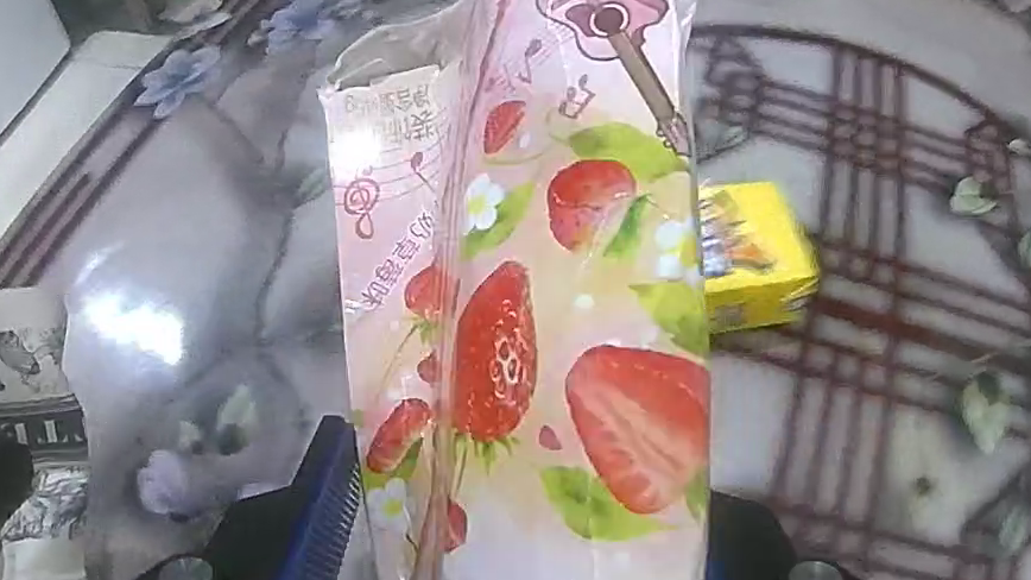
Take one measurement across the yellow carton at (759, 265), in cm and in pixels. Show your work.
Actual span ≈ 6.3 cm
Edges: (749, 183), (767, 325)
Span in the image = sqrt((767 - 749)^2 + (325 - 183)^2) = 143 px
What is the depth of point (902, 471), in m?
0.268
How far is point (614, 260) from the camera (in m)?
0.086
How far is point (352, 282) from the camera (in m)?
0.133
